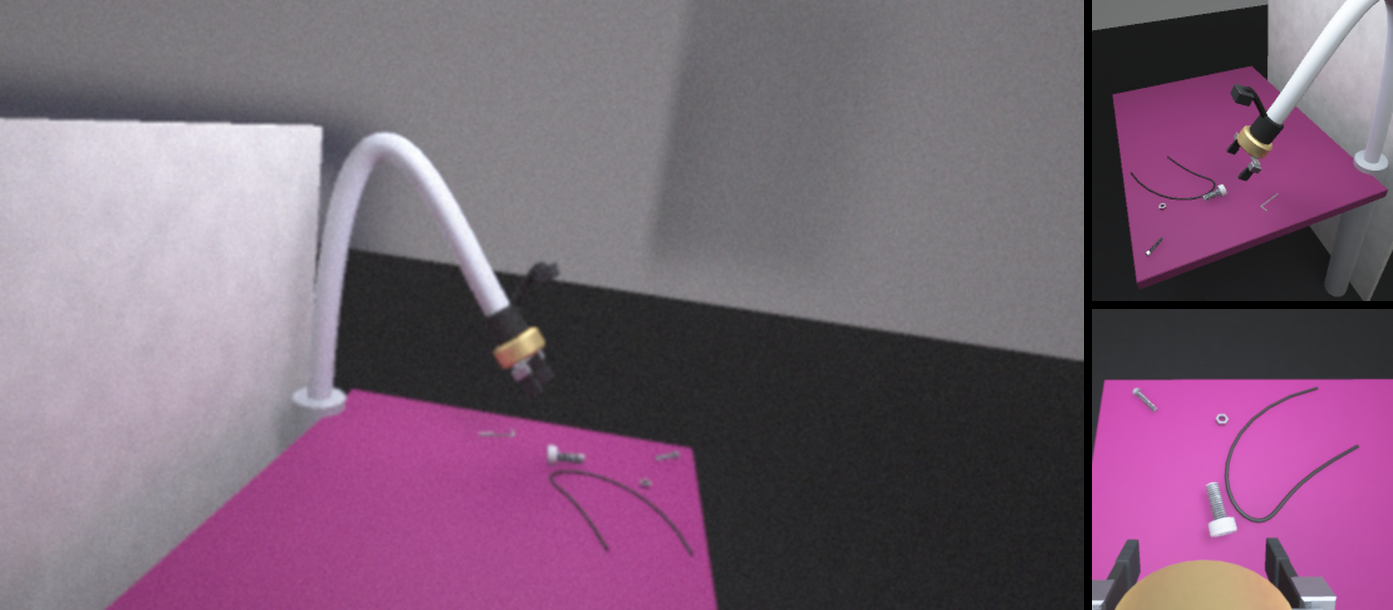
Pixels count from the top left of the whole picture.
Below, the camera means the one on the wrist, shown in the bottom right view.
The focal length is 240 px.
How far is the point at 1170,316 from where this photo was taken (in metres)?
1.445

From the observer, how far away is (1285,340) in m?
1.551

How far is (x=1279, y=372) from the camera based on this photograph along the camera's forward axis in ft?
4.625

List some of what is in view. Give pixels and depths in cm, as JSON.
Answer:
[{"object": "bolt", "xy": [1218, 513], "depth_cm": 26.8}, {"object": "nut", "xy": [1221, 417], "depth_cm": 34.7}]

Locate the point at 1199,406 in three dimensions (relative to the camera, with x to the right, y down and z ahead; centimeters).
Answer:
(-6.6, -8.1, 35.3)

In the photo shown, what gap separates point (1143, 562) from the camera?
0.247 metres

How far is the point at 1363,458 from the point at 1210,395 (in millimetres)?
243

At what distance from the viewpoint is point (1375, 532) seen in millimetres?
327

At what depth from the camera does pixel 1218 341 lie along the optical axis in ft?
4.681

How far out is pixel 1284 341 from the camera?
5.069 ft

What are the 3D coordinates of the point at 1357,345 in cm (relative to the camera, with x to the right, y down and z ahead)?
(73.9, -75.4, 166.7)

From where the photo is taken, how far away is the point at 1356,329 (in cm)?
175.3
